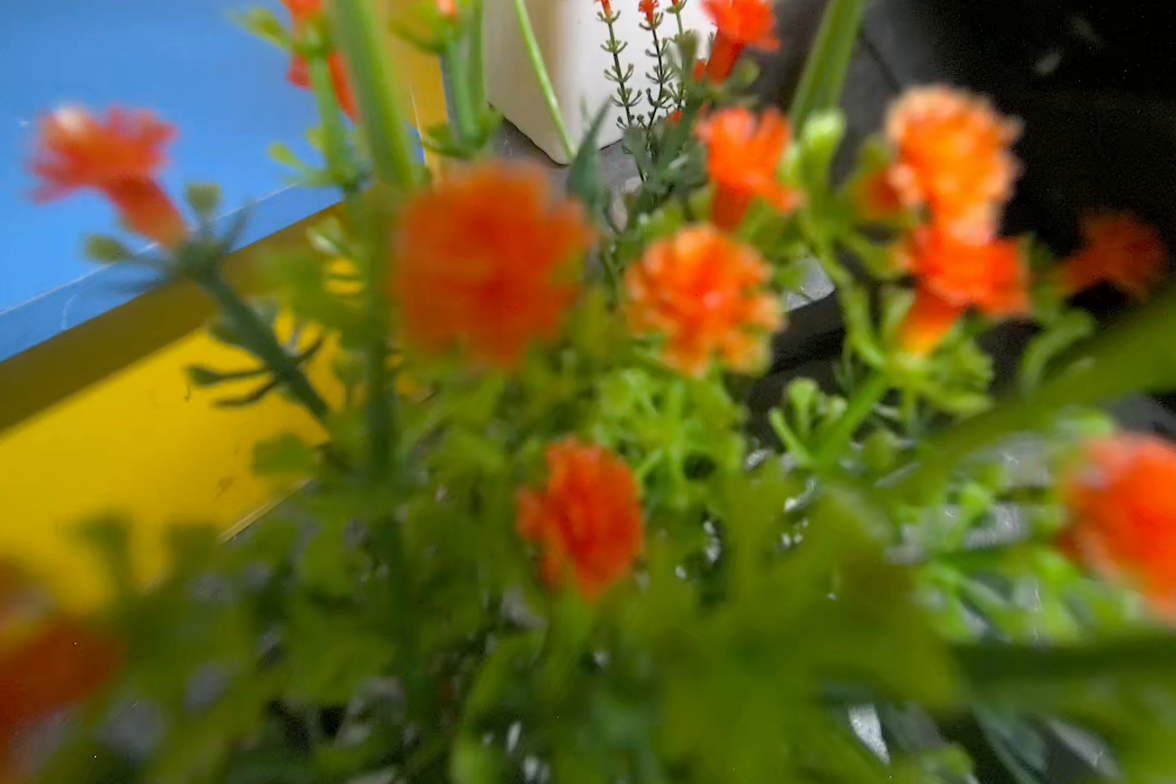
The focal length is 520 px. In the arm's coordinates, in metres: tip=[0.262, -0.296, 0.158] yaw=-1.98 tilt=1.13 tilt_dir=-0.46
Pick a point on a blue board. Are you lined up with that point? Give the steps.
Blue board: pixel (89, 18)
Going straight down, the gripper lands at: (604, 634)
Gap right in the picture ≈ -0.192 m
Gap up in the picture ≈ 0.182 m
Picture right, in the arm's axes = (cos(yaw), sin(yaw)) = (cos(-1.98), sin(-1.98)) = (-0.398, -0.917)
Picture up, in the arm's axes = (-sin(yaw), cos(yaw)) = (0.917, -0.398)
Move = gap right × picture right + gap up × picture up = -0.192 × (-0.398, -0.917) + 0.182 × (0.917, -0.398) = (0.243, 0.104) m
New position = tip + move = (0.262, -0.296) + (0.243, 0.104) = (0.505, -0.192) m
Distance to move = √(0.243² + 0.104²) = 0.264 m
Lined up (within 0.02 m)? 0.264 ≥ 0.02, so no
